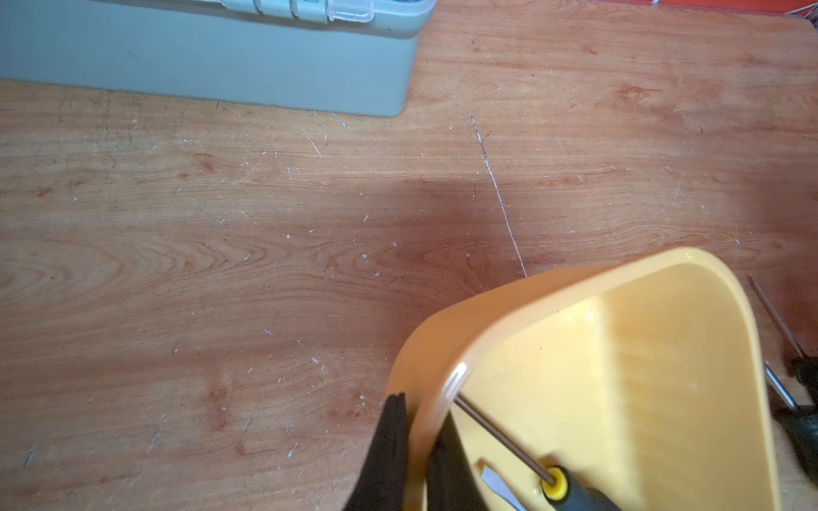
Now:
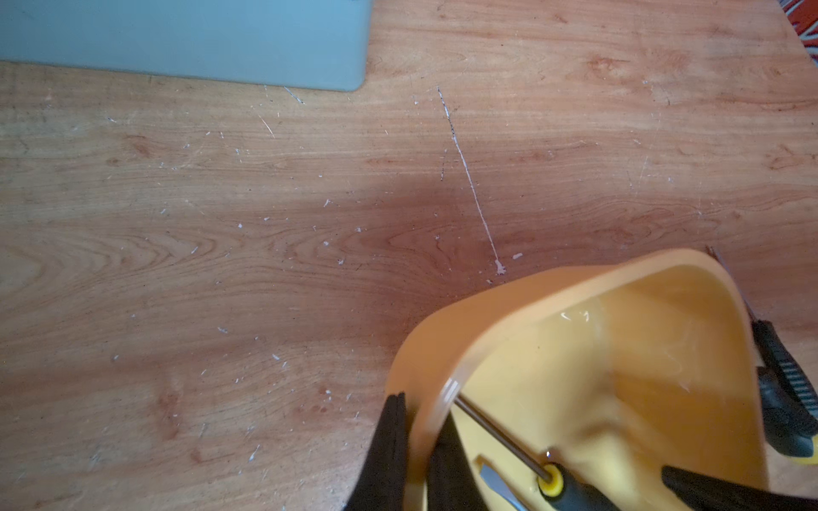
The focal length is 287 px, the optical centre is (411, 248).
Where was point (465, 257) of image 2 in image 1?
[495, 275]
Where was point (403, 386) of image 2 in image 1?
on the gripper
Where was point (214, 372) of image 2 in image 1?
[259, 371]
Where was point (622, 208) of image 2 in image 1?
[654, 234]
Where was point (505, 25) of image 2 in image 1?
[536, 57]
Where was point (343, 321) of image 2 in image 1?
[378, 330]
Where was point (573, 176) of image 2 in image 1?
[603, 200]
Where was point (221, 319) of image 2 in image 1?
[268, 321]
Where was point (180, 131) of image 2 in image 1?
[239, 150]
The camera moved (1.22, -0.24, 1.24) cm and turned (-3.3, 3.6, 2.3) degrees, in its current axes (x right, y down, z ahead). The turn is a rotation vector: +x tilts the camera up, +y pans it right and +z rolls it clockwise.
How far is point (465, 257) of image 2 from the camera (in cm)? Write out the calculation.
Match in image 1: (495, 275)
Lens distortion: small
Without the rotation = (495, 275) rotated by (3.3, -3.6, -2.3) degrees = (476, 255)
Parallax in x = 476 − 465 = 11 px
Pixels from centre = 476 − 411 = 65 px
Depth = (focal length × move right − pixels from centre × move ahead) / parallax = (287 × 1.22 − 65 × 1.24) / 11 = (350.14 − 80.6) / 11 = 269.54 / 11 = 24.5 cm
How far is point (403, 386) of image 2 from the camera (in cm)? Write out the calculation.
Match in image 1: it moves with the camera, so can't triangulate
Depth ≈ 10.0 cm
